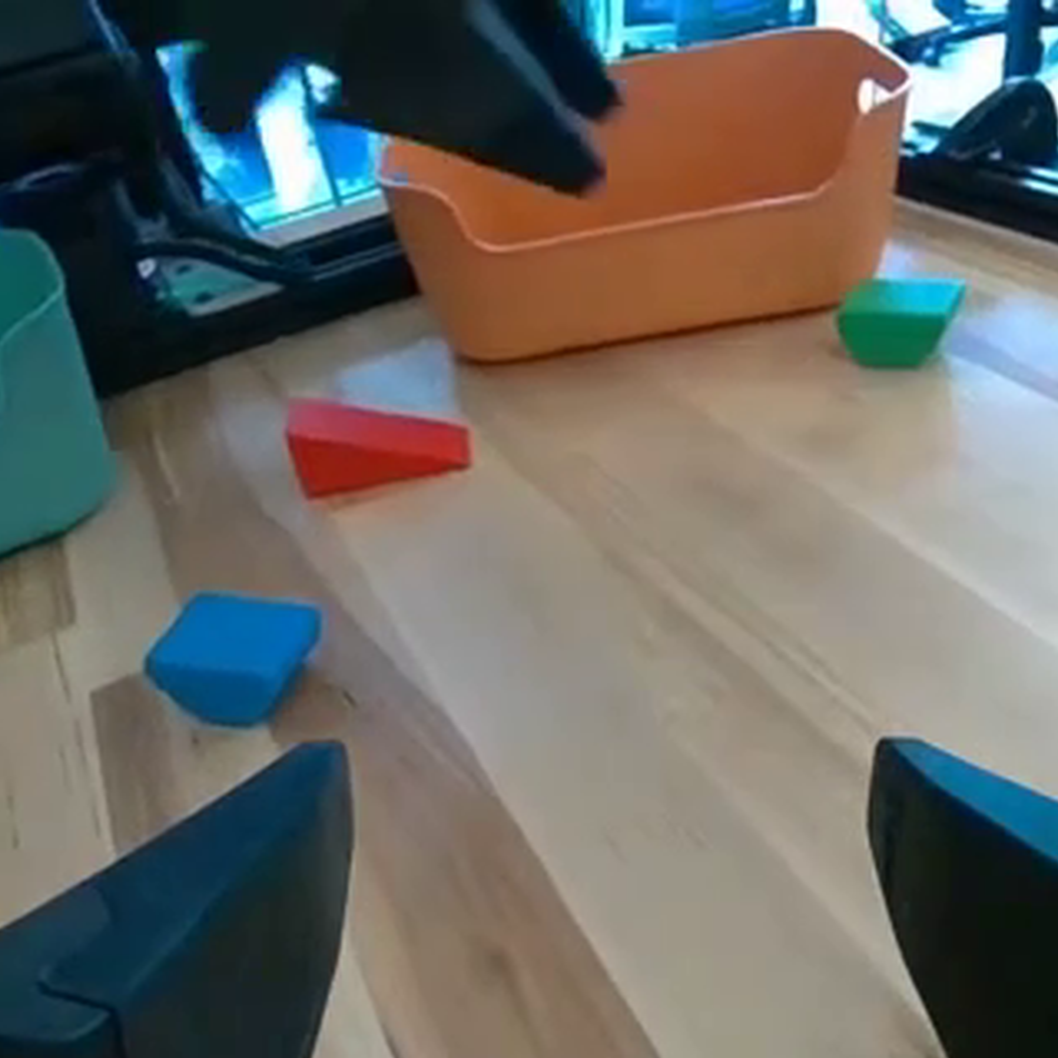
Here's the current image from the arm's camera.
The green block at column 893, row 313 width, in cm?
roughly 3.6 centimeters
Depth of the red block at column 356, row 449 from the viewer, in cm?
Close to 37.1 centimeters.
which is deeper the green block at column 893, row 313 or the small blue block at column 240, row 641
Farther: the green block
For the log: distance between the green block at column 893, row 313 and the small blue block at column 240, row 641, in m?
Straight line: 0.244 meters.
